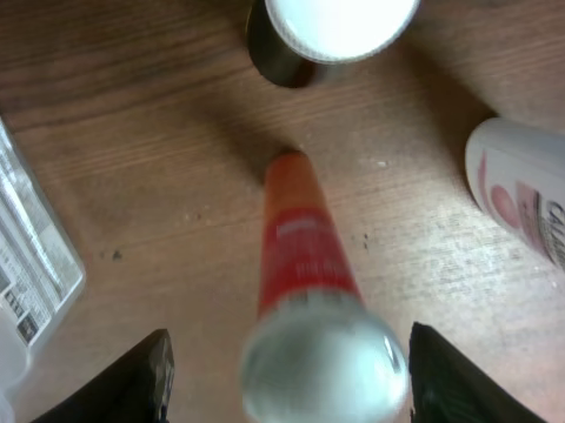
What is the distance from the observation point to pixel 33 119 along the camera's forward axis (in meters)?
0.184

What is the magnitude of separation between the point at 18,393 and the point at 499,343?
0.262 metres

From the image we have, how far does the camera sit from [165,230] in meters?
0.210

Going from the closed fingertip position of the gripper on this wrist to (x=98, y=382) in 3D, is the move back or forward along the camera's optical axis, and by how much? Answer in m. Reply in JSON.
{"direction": "back", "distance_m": 0.029}

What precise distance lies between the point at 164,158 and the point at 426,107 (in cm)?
13.3

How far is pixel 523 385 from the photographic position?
26.3 cm

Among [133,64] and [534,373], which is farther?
[534,373]

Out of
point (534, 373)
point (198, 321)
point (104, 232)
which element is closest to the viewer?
point (104, 232)

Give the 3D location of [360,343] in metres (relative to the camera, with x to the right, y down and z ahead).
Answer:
(0.014, 0.024, 0.070)

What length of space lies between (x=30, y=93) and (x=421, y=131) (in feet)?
0.629

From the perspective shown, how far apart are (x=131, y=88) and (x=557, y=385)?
32.7 cm

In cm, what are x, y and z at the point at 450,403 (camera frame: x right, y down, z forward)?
(3.3, 3.8, 7.6)

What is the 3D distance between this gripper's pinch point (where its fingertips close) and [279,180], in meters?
0.082

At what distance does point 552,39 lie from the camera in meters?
0.176

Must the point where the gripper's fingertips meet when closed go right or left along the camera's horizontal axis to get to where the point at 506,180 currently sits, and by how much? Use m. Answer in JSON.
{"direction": "right", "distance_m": 0.095}

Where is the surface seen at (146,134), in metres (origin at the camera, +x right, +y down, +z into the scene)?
(-0.068, -0.038, 0.189)

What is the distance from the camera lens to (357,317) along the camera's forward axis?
2.83 inches

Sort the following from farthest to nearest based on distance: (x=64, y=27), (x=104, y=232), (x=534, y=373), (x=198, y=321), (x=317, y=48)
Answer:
1. (x=534, y=373)
2. (x=198, y=321)
3. (x=104, y=232)
4. (x=64, y=27)
5. (x=317, y=48)

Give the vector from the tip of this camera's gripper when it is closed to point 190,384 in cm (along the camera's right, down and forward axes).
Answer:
(-6.1, 8.2, 16.0)

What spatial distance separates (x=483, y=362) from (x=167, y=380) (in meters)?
0.233

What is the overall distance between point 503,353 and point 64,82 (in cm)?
30.1

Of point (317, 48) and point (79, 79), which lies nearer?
point (317, 48)

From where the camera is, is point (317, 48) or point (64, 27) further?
point (64, 27)

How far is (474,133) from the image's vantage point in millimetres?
186

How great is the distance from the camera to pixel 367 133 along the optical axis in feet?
0.627

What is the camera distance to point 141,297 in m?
0.227

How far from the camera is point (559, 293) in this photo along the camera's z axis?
23.2cm
